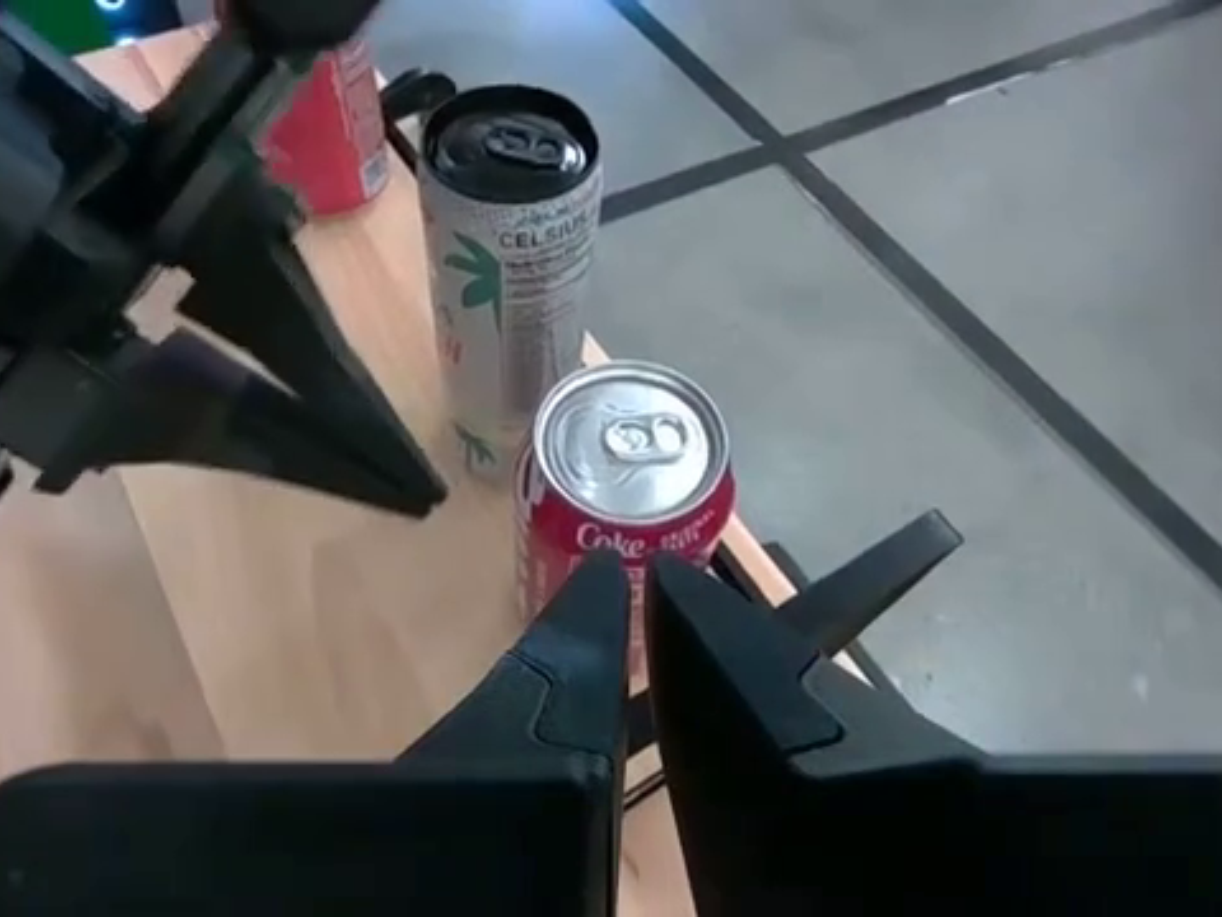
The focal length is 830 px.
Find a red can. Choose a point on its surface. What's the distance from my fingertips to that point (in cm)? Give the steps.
Where the fingertips would meet: at (652, 591), depth ≈ 10.9 cm
Red can: at (625, 485), depth ≈ 22.0 cm
Forward = object depth - fingertip depth = 22.0 - 10.9 = 11.1 cm
Right of the fingertips ≈ 0.4 cm
Down from the fingertips ≈ -0.9 cm
Straight-line distance = √(forward² + right² + down²) = √(11.1² + 0.4² + (-0.9)²) = 11.1 cm
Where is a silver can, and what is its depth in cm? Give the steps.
Pixel: (512, 143)
Opposite edges: (431, 282), (586, 282)
Apparent size = 586 - 431 = 155 px
Actual size ≈ 4.9 cm
Distance from the camera = focal length × actual size / apparent size = 830 × 4.9 / 155 = 26.2 cm
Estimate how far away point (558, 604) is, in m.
0.087
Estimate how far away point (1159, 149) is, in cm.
189.4
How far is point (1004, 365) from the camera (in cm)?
153.0
